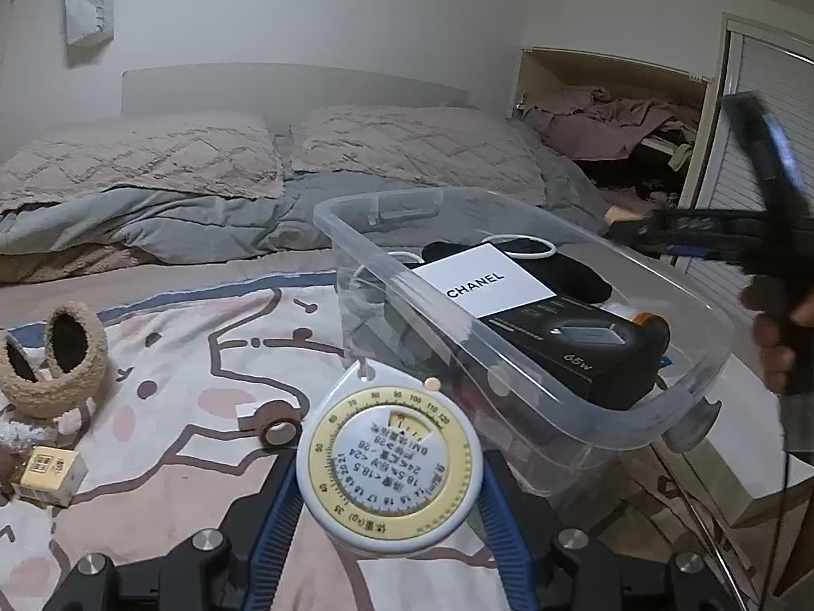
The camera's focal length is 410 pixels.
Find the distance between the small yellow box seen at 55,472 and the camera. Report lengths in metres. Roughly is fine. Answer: 0.27 metres
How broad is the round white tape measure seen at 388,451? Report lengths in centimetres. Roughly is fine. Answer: 5 centimetres
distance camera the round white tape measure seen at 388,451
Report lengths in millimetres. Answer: 107 millimetres
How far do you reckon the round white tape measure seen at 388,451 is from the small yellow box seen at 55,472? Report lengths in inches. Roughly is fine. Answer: 14 inches
